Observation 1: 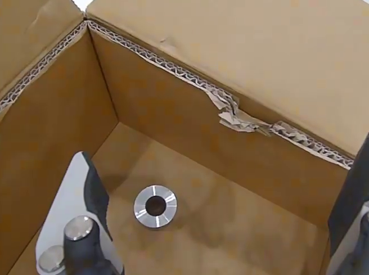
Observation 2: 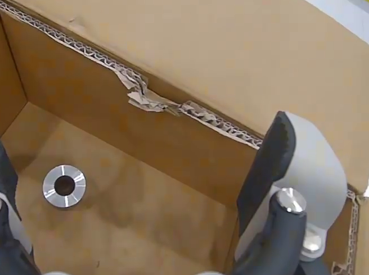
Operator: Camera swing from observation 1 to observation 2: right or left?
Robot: right
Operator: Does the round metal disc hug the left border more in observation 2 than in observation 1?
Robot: yes
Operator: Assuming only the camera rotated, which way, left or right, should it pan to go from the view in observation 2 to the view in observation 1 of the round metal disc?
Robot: left
